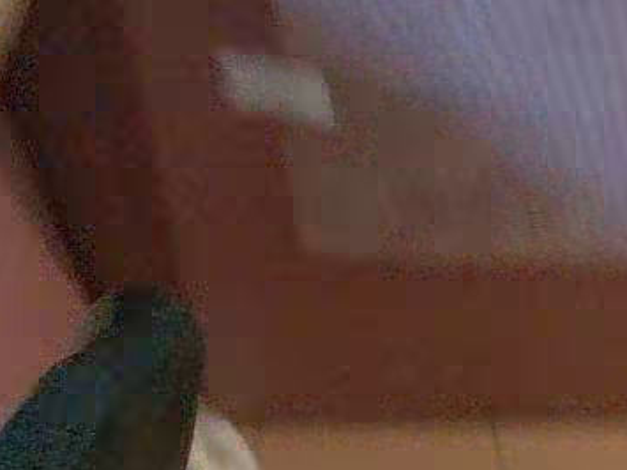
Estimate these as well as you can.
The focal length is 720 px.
Input: How far does the point at column 447, row 112 lie from the point of view of this shot?
Output: 41.7cm.
Input: Which one is more distant from the lens: the point at column 265, row 216 or the point at column 339, row 136?
Output: Looks like the point at column 265, row 216.
Input: Tell me how far it is between the point at column 265, row 216 and the point at column 230, row 103.
Output: approx 11.2cm
Input: Depth estimate for the point at column 230, row 103, please.
Output: Around 44.3cm.
Input: What margin of depth does the point at column 225, row 469 have over the point at column 177, row 463?
Output: It's 69.2cm farther away.
Input: I'm wondering how far the point at column 447, row 112 is from the point at column 339, row 136.
Output: About 7.2cm.
Input: The point at column 405, row 59 is less than 22cm from camera, true? Yes or no?
Output: No
Input: How far does the point at column 177, row 463 sit from the point at column 225, row 469?
Output: About 73.5cm.
